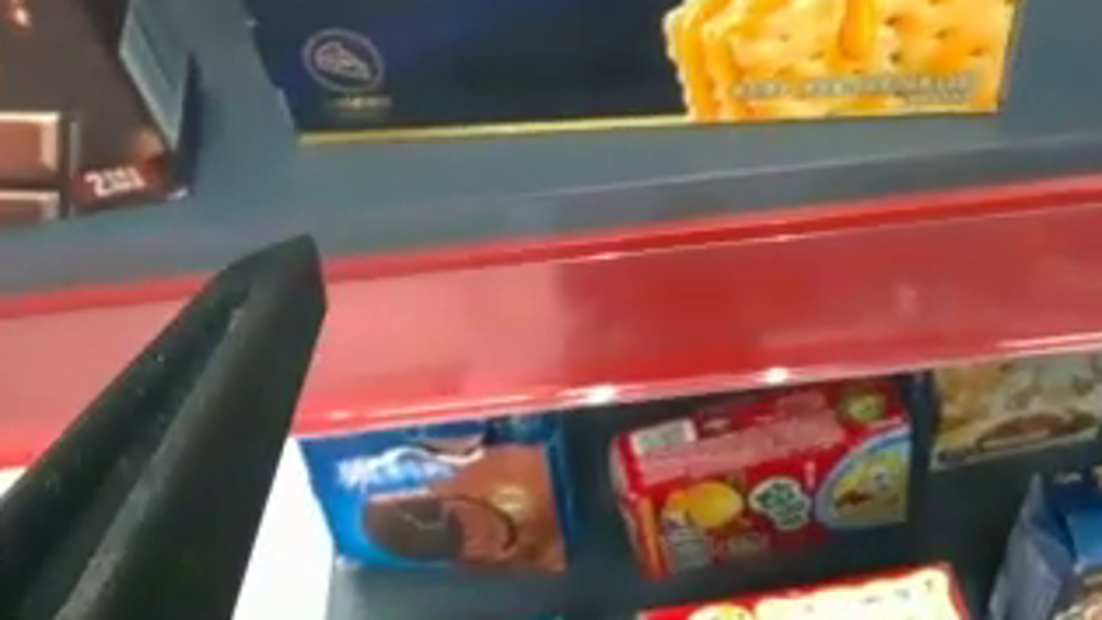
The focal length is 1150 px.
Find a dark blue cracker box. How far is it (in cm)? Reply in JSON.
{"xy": [439, 495], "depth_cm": 57.9}
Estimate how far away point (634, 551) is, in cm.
60.3
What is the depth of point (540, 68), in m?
0.242
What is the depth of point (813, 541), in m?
0.614
